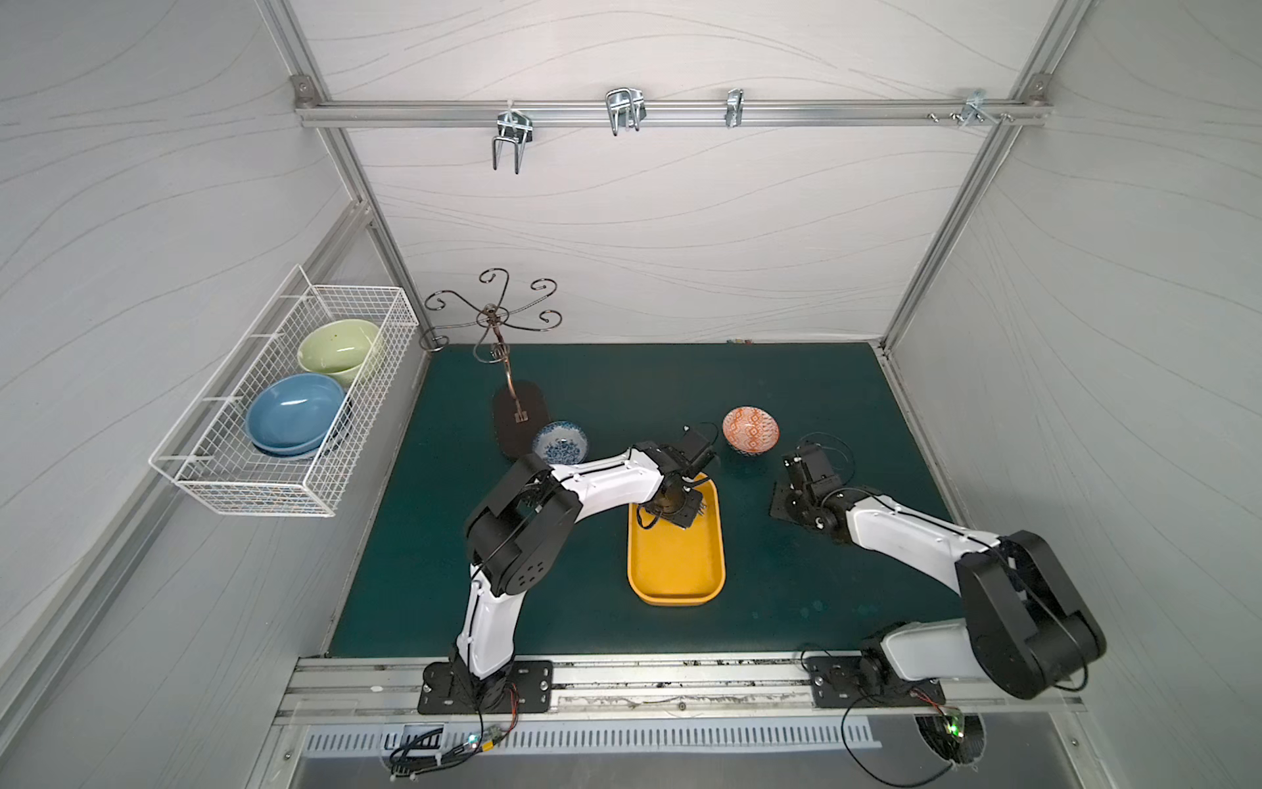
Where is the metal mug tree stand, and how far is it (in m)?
(494, 318), 0.839 m
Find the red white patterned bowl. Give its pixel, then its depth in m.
(750, 429), 1.059 m
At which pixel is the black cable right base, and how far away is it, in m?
(852, 697), 0.741 m
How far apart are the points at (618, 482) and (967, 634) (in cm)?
39.4
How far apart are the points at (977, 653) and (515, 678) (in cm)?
63.2
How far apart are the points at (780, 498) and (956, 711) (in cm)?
39.4
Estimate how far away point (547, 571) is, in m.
0.534
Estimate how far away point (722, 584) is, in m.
0.794
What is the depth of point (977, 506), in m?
0.978
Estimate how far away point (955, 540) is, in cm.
50.9
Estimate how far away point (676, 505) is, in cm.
79.8
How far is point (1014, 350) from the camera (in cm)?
86.4
